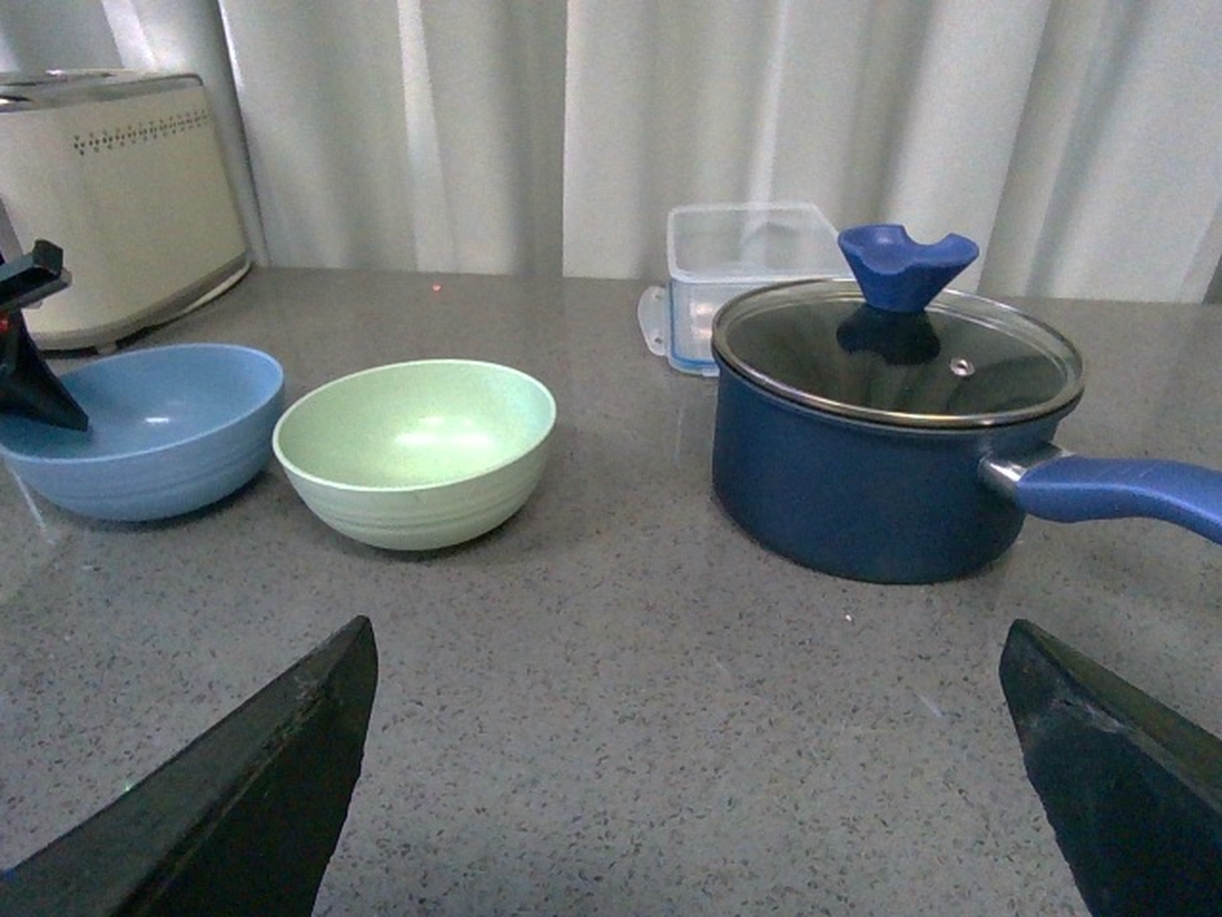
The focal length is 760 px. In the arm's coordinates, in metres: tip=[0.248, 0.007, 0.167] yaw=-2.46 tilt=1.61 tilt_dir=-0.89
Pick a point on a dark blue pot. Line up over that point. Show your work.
Dark blue pot: pixel (888, 449)
Going straight down, the gripper lands: below the image
Offset right in the image ≈ 0.098 m
Offset up in the image ≈ 0.191 m
Image right, in the arm's axes = (cos(yaw), sin(yaw)) = (cos(-2.46), sin(-2.46)) = (-0.777, -0.630)
Image up, in the arm's axes = (-sin(yaw), cos(yaw)) = (0.630, -0.777)
Move = offset right * image right + offset up * image up = 0.098 * (-0.777, -0.630) + 0.191 * (0.630, -0.777) = (0.044, -0.210) m
Target = tip + move = (0.248, 0.007) + (0.044, -0.210) = (0.292, -0.203) m
Distance to move = sqrt(0.044^2 + (-0.210)^2) = 0.215 m
Lined up before the move (within 0.02 m)? 0.215 >= 0.02, so no
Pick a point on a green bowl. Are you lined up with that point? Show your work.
Green bowl: pixel (415, 449)
Going straight down, the gripper lands: below the image
Offset right in the image ≈ -0.120 m
Offset up in the image ≈ 0.296 m
Image right, in the arm's axes = (cos(yaw), sin(yaw)) = (cos(-2.46), sin(-2.46)) = (-0.777, -0.630)
Image up, in the arm's axes = (-sin(yaw), cos(yaw)) = (0.630, -0.777)
Move = offset right * image right + offset up * image up = -0.120 * (-0.777, -0.630) + 0.296 * (0.630, -0.777) = (0.280, -0.154) m
Target = tip + move = (0.248, 0.007) + (0.280, -0.154) = (0.528, -0.147) m
Distance to move = sqrt(0.280^2 + (-0.154)^2) = 0.320 m
Lined up (within 0.02 m)? 0.320 >= 0.02, so no
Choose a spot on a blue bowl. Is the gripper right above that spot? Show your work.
Blue bowl: pixel (144, 430)
Going straight down, the gripper lands: below the image
Offset right in the image ≈ -0.279 m
Offset up in the image ≈ 0.310 m
Image right, in the arm's axes = (cos(yaw), sin(yaw)) = (cos(-2.46), sin(-2.46)) = (-0.777, -0.630)
Image up, in the arm's axes = (-sin(yaw), cos(yaw)) = (0.630, -0.777)
Move = offset right * image right + offset up * image up = -0.279 * (-0.777, -0.630) + 0.310 * (0.630, -0.777) = (0.412, -0.065) m
Target = tip + move = (0.248, 0.007) + (0.412, -0.065) = (0.660, -0.058) m
Distance to move = sqrt(0.412^2 + (-0.065)^2) = 0.417 m
Lined up (within 0.02 m)? 0.417 >= 0.02, so no
